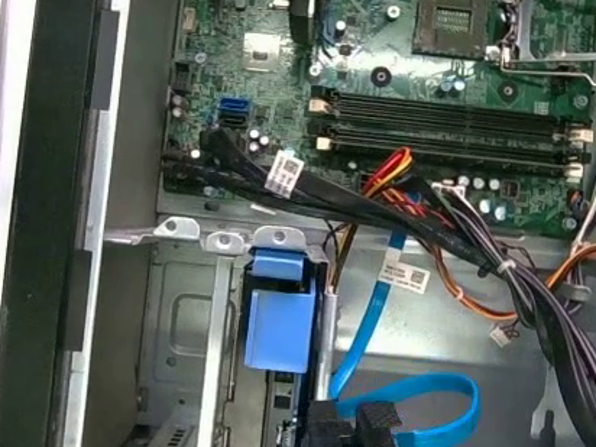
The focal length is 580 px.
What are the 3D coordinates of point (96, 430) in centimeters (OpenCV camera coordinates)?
(-8.8, 9.0, 25.4)

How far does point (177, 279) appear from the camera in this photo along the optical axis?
34.7 centimetres

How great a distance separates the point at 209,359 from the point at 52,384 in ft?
0.160

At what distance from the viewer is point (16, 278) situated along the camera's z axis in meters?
0.176

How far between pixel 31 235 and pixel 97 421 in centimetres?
11.6

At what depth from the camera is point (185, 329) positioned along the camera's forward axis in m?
0.347

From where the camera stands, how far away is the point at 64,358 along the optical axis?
0.593 ft

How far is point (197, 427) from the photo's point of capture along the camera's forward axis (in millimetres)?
331

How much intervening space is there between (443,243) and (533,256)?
9.5 cm

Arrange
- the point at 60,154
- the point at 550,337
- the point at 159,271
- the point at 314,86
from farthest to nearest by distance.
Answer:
the point at 159,271, the point at 314,86, the point at 550,337, the point at 60,154

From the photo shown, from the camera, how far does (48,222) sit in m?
0.176

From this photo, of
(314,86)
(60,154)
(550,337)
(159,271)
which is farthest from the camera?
(159,271)

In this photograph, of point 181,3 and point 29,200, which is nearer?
point 29,200

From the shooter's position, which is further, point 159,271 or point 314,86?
point 159,271

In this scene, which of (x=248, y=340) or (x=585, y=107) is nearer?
(x=248, y=340)

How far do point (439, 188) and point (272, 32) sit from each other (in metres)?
0.132

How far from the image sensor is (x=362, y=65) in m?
0.331

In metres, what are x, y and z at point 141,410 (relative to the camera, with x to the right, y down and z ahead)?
(-0.094, 0.111, 0.348)

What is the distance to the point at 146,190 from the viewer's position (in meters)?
0.304

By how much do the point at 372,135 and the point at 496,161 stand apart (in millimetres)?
69

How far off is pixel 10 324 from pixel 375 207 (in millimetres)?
153

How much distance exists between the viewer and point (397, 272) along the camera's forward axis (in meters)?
0.292

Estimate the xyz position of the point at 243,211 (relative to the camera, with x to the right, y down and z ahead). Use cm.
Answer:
(-3.2, -0.7, 34.0)
